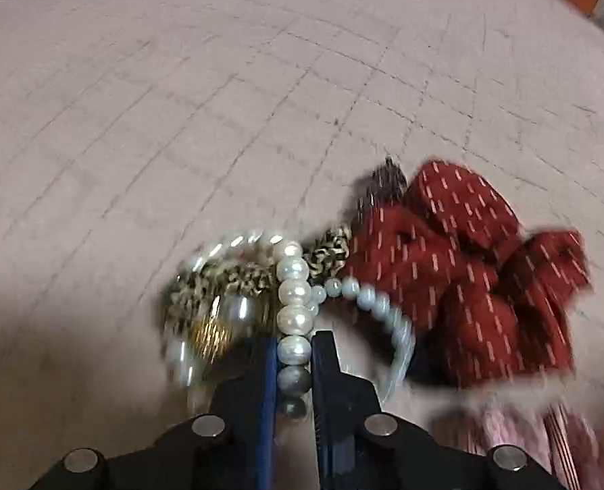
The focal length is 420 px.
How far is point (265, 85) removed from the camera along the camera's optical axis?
0.21 meters

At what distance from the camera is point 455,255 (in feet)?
0.44

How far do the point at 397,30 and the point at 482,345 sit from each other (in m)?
0.26

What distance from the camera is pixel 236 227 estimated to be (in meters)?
0.16

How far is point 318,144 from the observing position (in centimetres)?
19.4

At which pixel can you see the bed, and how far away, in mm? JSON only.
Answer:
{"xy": [95, 158], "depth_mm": 169}

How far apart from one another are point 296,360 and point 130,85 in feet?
0.58

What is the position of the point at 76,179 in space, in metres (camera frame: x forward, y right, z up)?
(0.162, -0.099, 0.029)

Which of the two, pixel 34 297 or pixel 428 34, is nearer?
pixel 34 297

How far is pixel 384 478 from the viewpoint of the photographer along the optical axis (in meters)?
0.07

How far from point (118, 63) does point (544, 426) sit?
0.27 meters

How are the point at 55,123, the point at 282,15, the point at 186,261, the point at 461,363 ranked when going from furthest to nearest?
the point at 282,15 > the point at 55,123 > the point at 186,261 > the point at 461,363

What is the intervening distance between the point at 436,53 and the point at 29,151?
27.3 centimetres

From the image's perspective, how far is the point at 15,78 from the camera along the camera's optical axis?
0.20 metres

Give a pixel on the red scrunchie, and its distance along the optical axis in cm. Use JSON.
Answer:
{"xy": [468, 279], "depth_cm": 12.7}

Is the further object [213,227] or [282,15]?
[282,15]

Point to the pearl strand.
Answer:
(292, 319)

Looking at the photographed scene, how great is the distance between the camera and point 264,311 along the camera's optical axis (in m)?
0.12

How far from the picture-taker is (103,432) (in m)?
0.11

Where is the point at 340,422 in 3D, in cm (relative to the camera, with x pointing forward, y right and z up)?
(8.0, 0.8, -3.7)
